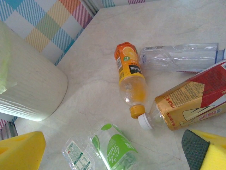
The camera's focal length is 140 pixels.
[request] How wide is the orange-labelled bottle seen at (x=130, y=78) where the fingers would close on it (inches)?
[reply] Around 2.3 in
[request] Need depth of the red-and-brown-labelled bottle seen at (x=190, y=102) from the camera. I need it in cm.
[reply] Around 21.0 cm
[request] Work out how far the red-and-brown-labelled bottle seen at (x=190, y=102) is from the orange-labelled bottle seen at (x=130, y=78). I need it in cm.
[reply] Around 13.0 cm
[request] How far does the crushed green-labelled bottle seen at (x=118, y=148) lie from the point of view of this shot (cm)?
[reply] Around 24.0 cm
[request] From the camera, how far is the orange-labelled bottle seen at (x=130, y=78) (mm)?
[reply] Around 303 mm
